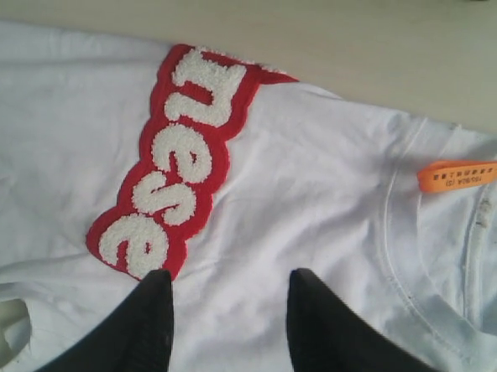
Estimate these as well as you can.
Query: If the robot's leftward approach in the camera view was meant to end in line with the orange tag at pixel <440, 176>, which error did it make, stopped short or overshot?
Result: overshot
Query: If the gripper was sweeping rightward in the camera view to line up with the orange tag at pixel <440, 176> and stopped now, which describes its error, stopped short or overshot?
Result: stopped short
